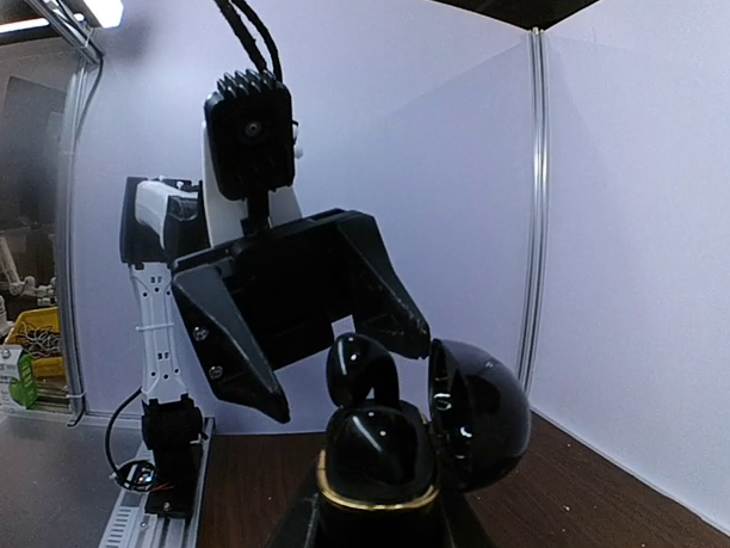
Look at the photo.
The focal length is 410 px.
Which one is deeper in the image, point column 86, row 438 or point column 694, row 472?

Point column 86, row 438 is deeper.

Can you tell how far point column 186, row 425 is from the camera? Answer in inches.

About 20.2 inches.

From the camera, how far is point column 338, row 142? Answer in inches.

Depth: 29.6 inches.

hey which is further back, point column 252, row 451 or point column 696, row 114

point column 252, row 451

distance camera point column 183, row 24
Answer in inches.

25.0 inches or so.

